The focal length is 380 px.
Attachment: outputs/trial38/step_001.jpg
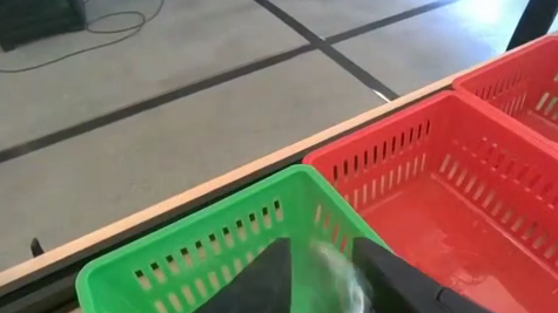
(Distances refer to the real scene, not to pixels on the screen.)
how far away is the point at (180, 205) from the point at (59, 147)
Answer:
1.58 m
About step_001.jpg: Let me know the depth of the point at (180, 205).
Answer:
0.23 m
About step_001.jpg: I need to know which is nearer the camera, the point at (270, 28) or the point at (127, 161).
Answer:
The point at (127, 161)
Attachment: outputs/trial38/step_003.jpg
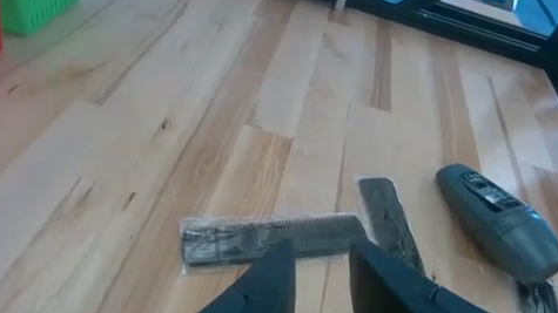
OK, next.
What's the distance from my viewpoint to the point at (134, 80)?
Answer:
0.34 m
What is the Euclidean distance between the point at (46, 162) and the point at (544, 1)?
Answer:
4.13 m
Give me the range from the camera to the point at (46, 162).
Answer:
0.26 m
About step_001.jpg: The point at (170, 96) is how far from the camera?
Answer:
1.80 m
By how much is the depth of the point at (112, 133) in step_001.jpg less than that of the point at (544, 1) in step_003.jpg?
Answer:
1.66 m
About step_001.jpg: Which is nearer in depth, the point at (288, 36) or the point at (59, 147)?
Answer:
The point at (59, 147)
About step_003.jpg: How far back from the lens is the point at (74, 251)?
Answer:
0.22 m
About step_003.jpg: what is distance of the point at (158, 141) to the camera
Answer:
0.30 m
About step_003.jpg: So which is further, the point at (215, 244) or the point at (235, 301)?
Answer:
The point at (215, 244)
